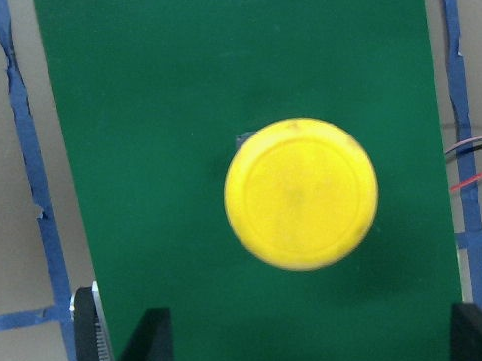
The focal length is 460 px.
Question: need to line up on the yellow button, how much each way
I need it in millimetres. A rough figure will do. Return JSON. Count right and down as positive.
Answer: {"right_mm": -3, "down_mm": -46}

